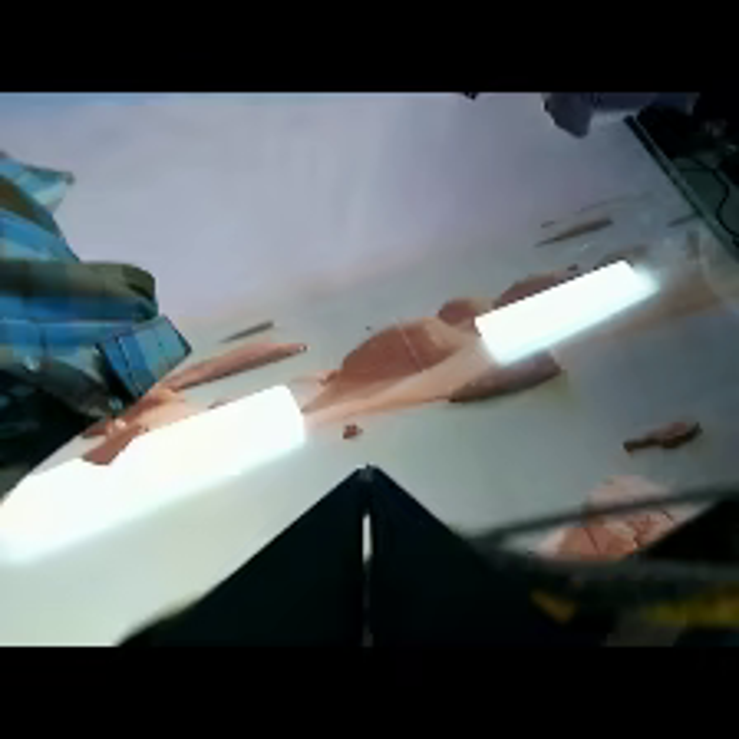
Question: From the camera's point of view, which is nearer: the spot at (305, 305) or the spot at (120, 367)?
Answer: The spot at (120, 367)

Question: From the camera's point of view, which is nearer: the spot at (536, 209) or the spot at (588, 423)?
Answer: The spot at (588, 423)

Question: From the camera's point of view, which is nearer: the spot at (107, 123) or the spot at (110, 618)?
Answer: The spot at (110, 618)

Question: What's the depth of the spot at (239, 245) in this frame? No need to be exact. Say it as you would aloud.
Answer: Eight hundred sixty-three millimetres

Question: The spot at (107, 123) is how far from the spot at (120, 367)? No need to be exact. Say it as you would aloud.
Answer: Three hundred seventy-two millimetres

Question: What's the as-the-crow-flies distance from the spot at (588, 423) to the spot at (305, 305)? No need to be exact. Say it as you would aloud.
Answer: Three hundred forty-two millimetres

